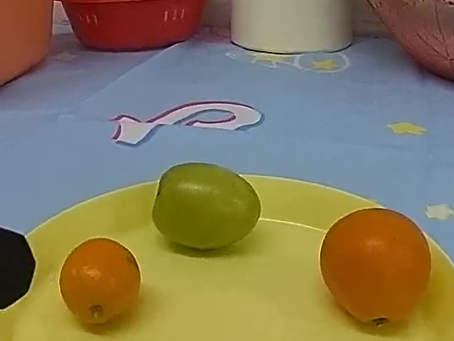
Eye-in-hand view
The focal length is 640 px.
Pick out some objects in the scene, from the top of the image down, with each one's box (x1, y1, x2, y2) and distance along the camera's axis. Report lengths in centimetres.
green fruit: [153, 163, 261, 251]; 26.6 cm
orange fruit: [320, 208, 431, 326]; 21.9 cm
orange fruit: [59, 238, 141, 325]; 22.3 cm

